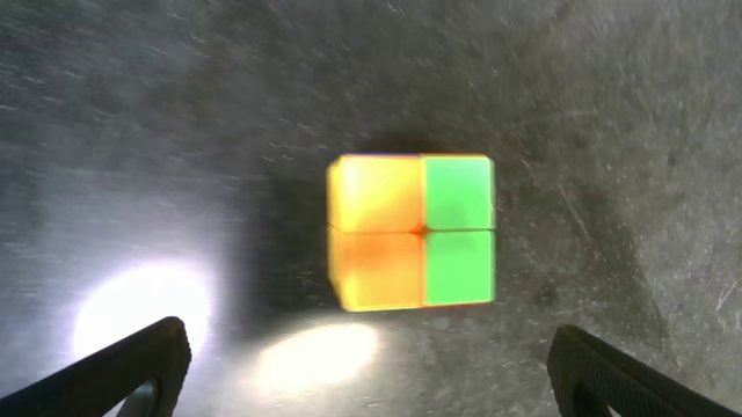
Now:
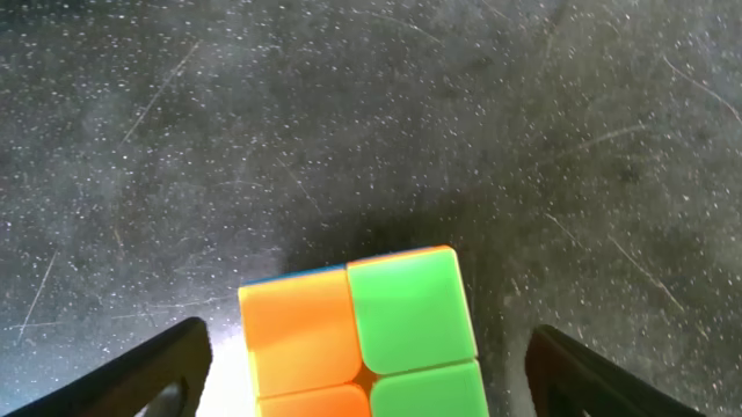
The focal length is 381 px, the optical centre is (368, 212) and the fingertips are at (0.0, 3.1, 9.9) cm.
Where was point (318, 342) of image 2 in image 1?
[395, 202]
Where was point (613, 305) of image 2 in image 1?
[549, 230]
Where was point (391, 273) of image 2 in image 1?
[450, 166]
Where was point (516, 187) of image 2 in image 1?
[506, 135]
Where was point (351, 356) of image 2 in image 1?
[415, 215]
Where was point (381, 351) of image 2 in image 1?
[437, 214]
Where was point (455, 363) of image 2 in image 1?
[482, 230]
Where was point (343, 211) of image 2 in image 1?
[382, 128]
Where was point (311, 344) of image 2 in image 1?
[390, 203]
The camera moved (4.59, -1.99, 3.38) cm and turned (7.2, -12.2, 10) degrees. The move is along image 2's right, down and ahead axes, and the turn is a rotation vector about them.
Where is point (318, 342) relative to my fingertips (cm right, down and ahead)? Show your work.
Match in image 1: (395, 202)
Lens distortion: small
Corrected for the turn = (395, 202) rotated by (-7.2, 12.2, -10) degrees = (481, 238)
Disparity in x = 481 - 318 = 163 px
Pixels from centre = 481 - 368 = 113 px
Depth = (focal length · move right - pixels from centre · move ahead) / disparity = (381 · 4.59 - 113 · 3.38) / 163 = (1748.79 - 381.94) / 163 = 1366.85 / 163 = 8.4 cm
Right of the camera = (x - centre x) · depth / focal length = (318 - 368) · 8.4 / 381 = -1.1 cm
Down from the camera = (y - centre y) · depth / focal length = (342 - 212) · 8.4 / 381 = 2.9 cm
From the fingertips = (right, down, depth) - fingertips = (-1.1, 2.9, 8.4) - (0.0, 3.1, 9.9) = (-1.1, -0.2, -1.5) cm
Between the fingers? yes
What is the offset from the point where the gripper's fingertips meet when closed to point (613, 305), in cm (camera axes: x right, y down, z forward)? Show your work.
Match in image 1: (549, 230)
Lens distortion: small
Corrected for the turn = (549, 230) rotated by (-7.2, 12.2, -10) degrees = (669, 240)
Disparity in y = 240 - 305 = -65 px
Pixels from centre = 240 - 212 = 28 px
Depth = (focal length · move down - pixels from centre · move ahead) / disparity = (381 · (-1.99) - 28 · 3.38) / (-65) = (-758.19 - 94.64) / (-65) = -852.83 / (-65) = 13.1 cm
Right of the camera = (x - centre x) · depth / focal length = (613 - 368) · 13.1 / 381 = 8.4 cm
Down from the camera = (y - centre y) · depth / focal length = (305 - 212) · 13.1 / 381 = 3.2 cm
From the fingertips = (right, down, depth) - fingertips = (8.4, 3.2, 13.1) - (0.0, 3.1, 9.9) = (8.4, 0.1, 3.2) cm
Between the fingers? no
